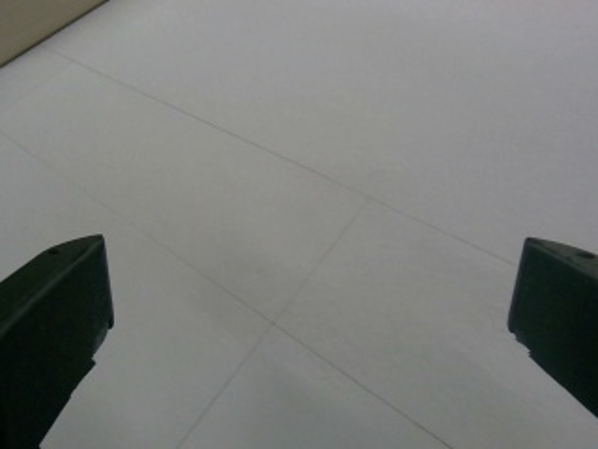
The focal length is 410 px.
Input: In this photo, does the spot at pixel 58,120 lie less than 20 inches from the point the shot was taken from? Format: JSON
Output: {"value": true}
Input: Which has the larger distance to the camera, the spot at pixel 101,365 or the spot at pixel 94,178? Format: JSON
Output: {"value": "spot at pixel 94,178"}
Input: Tell me the distance from the camera to the spot at pixel 309,68. Report lengths in inches. Format: JSON
Output: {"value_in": 12.5}
Input: which one is more distant the spot at pixel 301,395 or the spot at pixel 178,158
Format: JSON
Output: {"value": "spot at pixel 178,158"}
Input: For this image, determine the depth of the spot at pixel 240,122. Report lengths in inches. Format: JSON
Output: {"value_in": 11.4}
